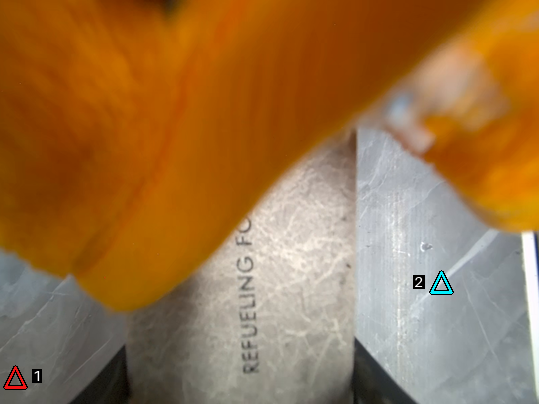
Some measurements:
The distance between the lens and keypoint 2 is 0.204 m.
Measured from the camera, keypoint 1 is 0.209 m away.
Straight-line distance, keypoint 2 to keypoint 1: 0.417 m.
